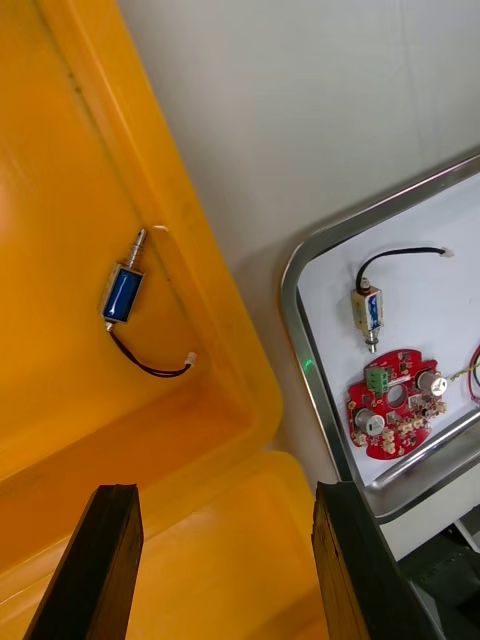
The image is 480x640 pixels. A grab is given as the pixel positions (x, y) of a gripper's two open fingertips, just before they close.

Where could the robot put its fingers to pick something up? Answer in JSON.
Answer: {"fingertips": [[337, 315], [385, 302]]}

